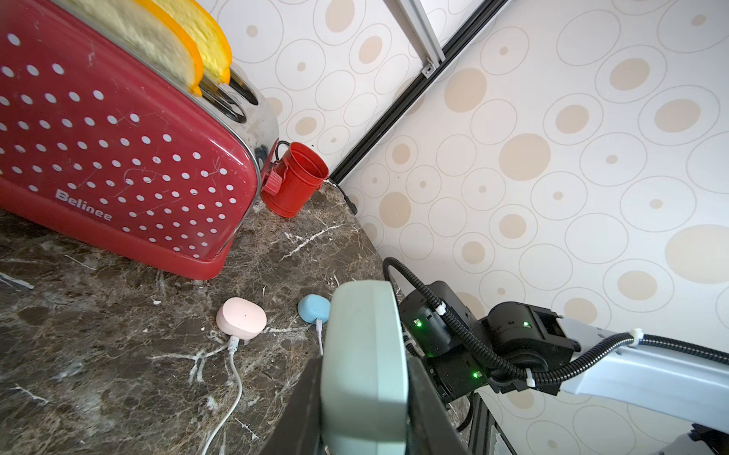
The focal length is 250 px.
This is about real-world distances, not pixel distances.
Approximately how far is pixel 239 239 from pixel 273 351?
0.580 ft

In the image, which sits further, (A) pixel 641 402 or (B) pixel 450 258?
(B) pixel 450 258

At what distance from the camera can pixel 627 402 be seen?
0.252 m

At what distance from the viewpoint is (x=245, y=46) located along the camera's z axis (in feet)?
1.419

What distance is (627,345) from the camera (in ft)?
0.838

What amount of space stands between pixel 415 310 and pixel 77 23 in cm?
36.6

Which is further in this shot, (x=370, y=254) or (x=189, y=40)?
(x=370, y=254)

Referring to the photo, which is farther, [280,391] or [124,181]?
[280,391]

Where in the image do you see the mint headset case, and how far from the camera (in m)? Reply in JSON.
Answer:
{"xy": [363, 355], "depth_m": 0.078}

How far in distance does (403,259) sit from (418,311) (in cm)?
50.5

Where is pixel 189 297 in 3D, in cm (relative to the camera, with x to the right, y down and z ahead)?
(-21.4, 8.2, 31.7)

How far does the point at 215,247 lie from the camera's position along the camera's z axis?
0.307 metres

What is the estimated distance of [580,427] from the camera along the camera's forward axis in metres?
0.586

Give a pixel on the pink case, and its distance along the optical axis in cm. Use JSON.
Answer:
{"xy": [241, 319], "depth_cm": 32.0}

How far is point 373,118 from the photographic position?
2.458ft

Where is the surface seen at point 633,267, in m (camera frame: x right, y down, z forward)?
(0.562, 0.077, 0.526)

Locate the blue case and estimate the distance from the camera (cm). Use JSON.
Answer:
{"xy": [314, 308], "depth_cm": 41.6}

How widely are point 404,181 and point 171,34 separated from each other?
63.5cm

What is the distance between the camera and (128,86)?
0.196 metres

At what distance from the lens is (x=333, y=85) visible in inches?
23.17
